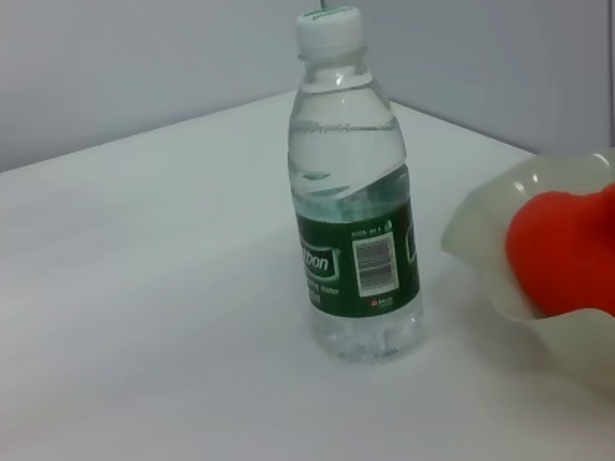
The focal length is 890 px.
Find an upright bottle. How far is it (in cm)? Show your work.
Location: (355, 190)
Edge pixels: (328, 10), (372, 359)
Apparent span = sqrt((372 - 328)^2 + (359 - 10)^2) = 352 px
Physical span: about 18.0 cm
Distance = focal length * physical span / apparent span = 890 * 18.0 / 352 = 45.5 cm
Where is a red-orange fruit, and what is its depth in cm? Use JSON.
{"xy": [598, 253], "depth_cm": 43.8}
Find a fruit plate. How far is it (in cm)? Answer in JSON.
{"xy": [583, 335], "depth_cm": 37.8}
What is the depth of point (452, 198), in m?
0.64
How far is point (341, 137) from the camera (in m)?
0.42
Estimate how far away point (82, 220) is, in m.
0.70
